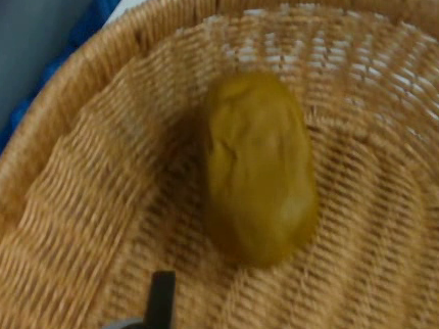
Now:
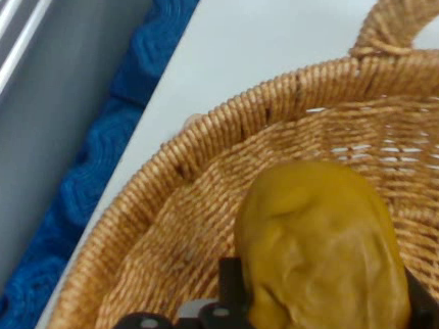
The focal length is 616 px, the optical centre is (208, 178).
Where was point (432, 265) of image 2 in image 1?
[338, 165]
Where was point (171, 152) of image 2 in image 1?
[133, 17]
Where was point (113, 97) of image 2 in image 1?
[71, 45]
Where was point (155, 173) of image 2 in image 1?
[118, 32]
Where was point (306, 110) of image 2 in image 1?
[249, 9]
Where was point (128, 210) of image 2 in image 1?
[90, 59]
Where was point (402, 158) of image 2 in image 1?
[324, 72]
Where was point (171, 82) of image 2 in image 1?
out of view
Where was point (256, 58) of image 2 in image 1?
out of view
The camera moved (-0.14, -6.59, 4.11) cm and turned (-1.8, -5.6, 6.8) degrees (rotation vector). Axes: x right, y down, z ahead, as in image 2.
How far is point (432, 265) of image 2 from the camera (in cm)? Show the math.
Same point in image 1: (338, 165)
Lens distortion: small
Corrected for the turn = (338, 165) rotated by (1.8, 5.6, -6.8) degrees = (399, 126)
Shift in y = 126 − 265 = -139 px
Pixels from centre = 126 − 178 = -52 px
Depth = (focal length × move down − pixels from centre × move ahead) ÷ shift = (616 × (-6.59) − (-52) × 4.11) ÷ (-139) = (-4059.44 − (-213.72)) ÷ (-139) = -3845.72 ÷ (-139) = 27.7 cm
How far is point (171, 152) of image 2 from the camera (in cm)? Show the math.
Same point in image 1: (133, 17)
Lens distortion: small
Corrected for the turn = (133, 17) rotated by (1.8, 5.6, -6.8) degrees = (173, 4)
Shift in y = 4 − 152 = -148 px
Pixels from centre = 4 − 178 = -174 px
Depth = (focal length × move down − pixels from centre × move ahead) ÷ shift = (616 × (-6.59) − (-174) × 4.11) ÷ (-148) = (-4059.44 − (-715.14)) ÷ (-148) = -3344.3 ÷ (-148) = 22.6 cm
